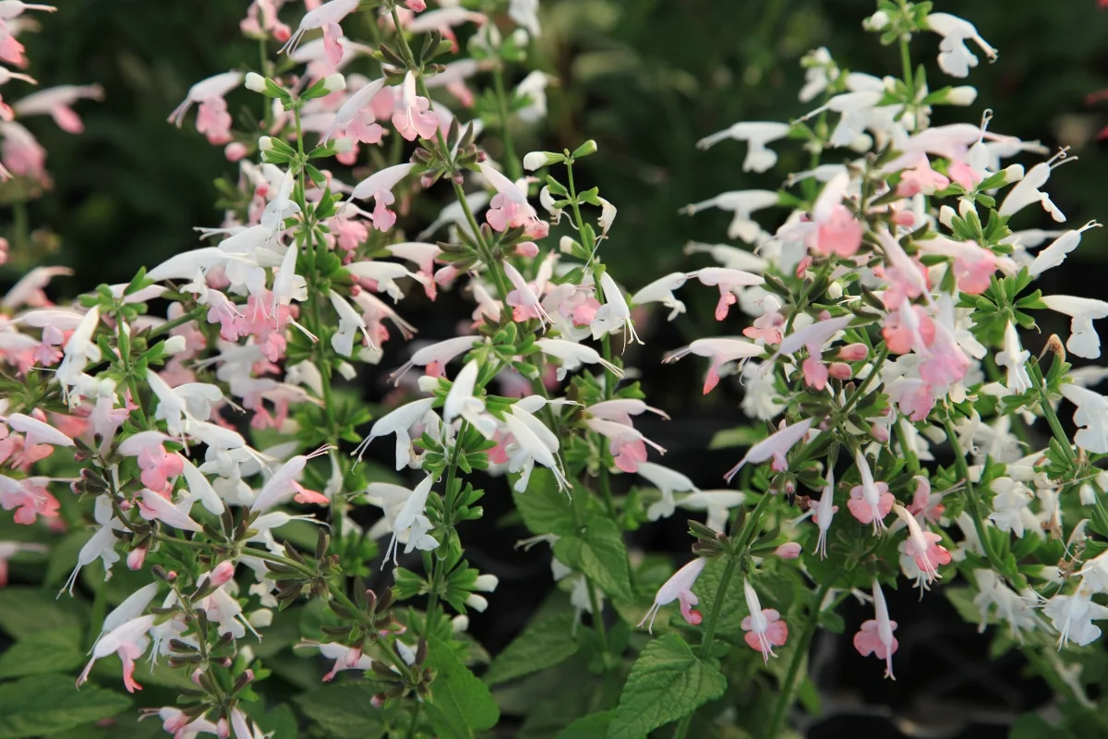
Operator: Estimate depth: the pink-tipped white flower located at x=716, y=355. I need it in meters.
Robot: 0.415 meters or so.
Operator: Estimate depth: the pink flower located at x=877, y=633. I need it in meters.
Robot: 0.429 meters or so.
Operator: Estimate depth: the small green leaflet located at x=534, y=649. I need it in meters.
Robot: 0.482 meters or so.
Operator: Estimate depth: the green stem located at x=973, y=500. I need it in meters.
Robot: 0.435 meters or so.
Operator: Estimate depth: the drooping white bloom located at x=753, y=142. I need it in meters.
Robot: 0.538 meters or so.
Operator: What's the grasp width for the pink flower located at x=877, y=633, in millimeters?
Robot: Just about 10 millimeters.
